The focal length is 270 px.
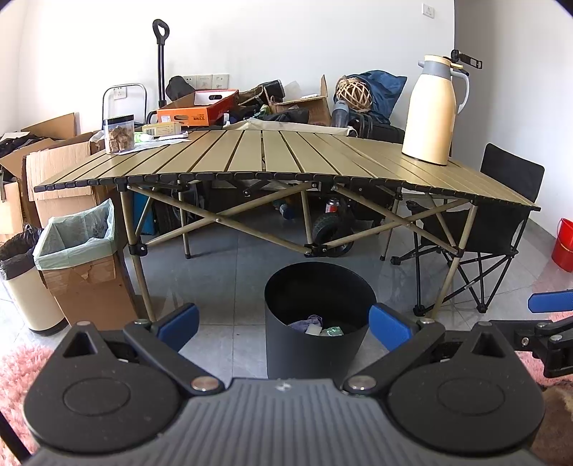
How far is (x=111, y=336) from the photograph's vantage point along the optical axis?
8.1 centimetres

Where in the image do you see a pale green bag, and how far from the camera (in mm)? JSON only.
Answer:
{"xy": [77, 251], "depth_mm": 456}

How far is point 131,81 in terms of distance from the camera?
113.1 cm

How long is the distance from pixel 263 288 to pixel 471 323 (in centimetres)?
78.8

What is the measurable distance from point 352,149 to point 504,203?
408 millimetres

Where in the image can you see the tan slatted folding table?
[287,154]

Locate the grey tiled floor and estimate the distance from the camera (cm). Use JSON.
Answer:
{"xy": [229, 337], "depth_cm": 72.5}

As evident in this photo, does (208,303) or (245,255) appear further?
(245,255)

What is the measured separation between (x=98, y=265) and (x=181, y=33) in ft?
4.305

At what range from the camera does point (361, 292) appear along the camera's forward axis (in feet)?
1.809

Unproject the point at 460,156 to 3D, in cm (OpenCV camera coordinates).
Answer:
(196.4, -92.9, 245.1)

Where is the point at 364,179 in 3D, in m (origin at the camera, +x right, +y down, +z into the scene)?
(0.126, -0.096, 0.410)

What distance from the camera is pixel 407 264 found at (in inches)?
43.14

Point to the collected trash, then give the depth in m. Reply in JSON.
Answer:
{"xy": [317, 324], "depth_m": 0.633}

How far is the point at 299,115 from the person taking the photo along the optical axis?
912 mm

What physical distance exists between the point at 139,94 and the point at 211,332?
132.0 centimetres

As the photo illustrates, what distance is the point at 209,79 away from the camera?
1.217m

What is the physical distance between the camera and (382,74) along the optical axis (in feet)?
3.755

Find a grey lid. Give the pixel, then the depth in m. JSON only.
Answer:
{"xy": [437, 68], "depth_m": 0.534}

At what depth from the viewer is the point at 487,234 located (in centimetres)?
75.1

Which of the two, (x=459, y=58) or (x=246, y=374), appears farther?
(x=459, y=58)

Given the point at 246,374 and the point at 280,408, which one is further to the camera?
the point at 246,374
